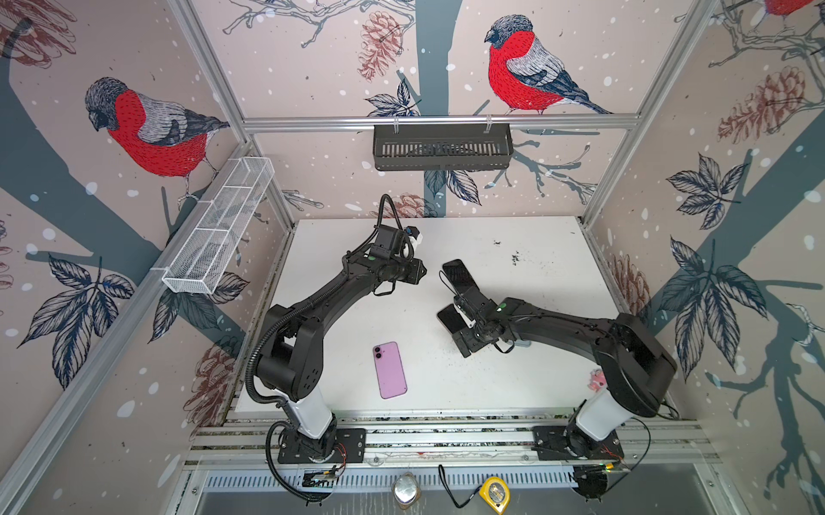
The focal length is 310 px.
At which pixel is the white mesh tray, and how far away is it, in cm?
(196, 268), 71.1 cm
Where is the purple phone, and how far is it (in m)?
(390, 378), 0.855 m
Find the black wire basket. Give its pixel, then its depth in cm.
(394, 148), 95.8 cm
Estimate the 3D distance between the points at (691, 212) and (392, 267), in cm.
73.7
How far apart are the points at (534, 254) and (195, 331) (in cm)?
105.2
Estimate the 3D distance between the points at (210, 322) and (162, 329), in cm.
15.1
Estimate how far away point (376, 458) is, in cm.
73.4
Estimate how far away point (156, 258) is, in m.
0.663
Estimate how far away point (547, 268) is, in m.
1.090
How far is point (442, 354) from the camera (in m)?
0.896
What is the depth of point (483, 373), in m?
0.864
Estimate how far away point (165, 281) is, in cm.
63.6
